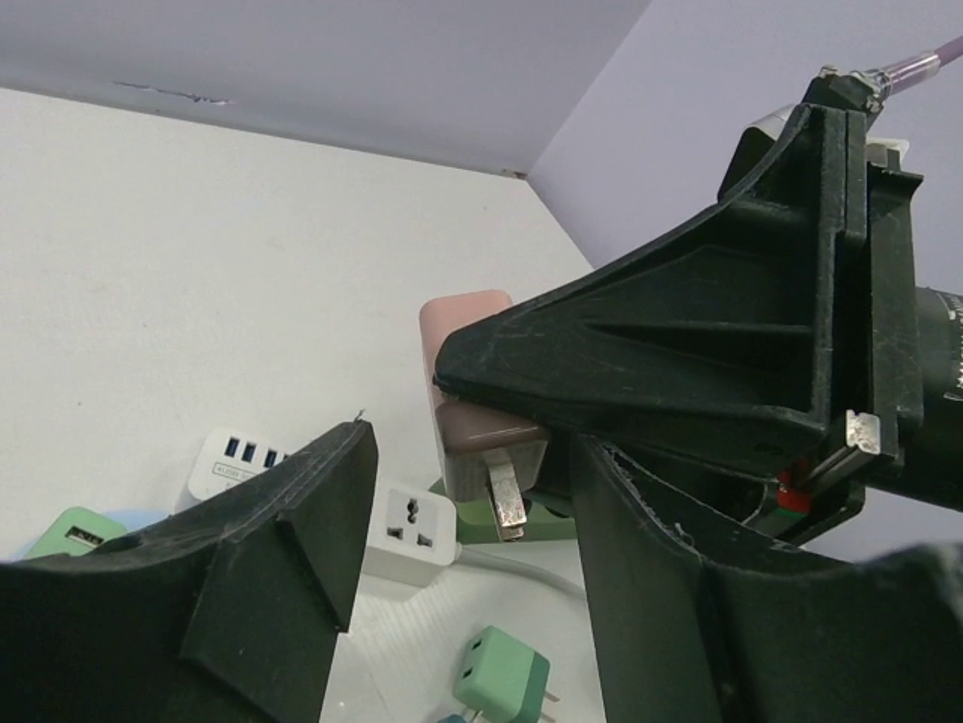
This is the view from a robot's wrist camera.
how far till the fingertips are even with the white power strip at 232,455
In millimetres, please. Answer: 81 millimetres
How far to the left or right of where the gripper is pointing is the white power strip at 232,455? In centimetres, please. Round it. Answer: 14 centimetres to the left
